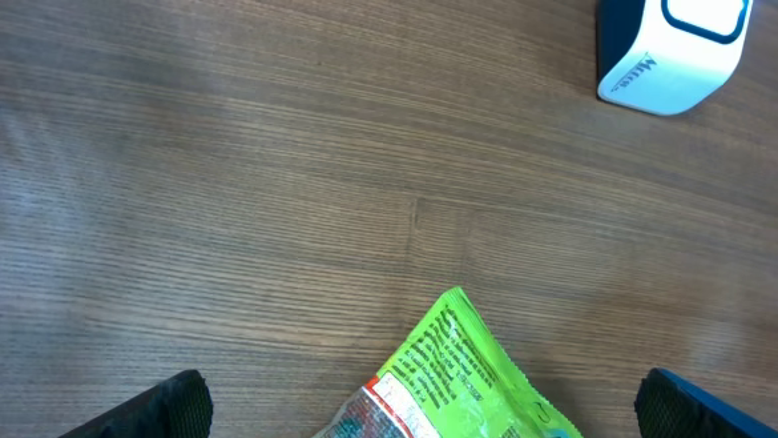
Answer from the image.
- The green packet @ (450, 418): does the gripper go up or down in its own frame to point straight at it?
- down
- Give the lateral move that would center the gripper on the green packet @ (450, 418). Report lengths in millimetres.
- right: 13 mm
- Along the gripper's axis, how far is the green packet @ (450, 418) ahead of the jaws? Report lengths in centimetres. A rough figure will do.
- 9 cm
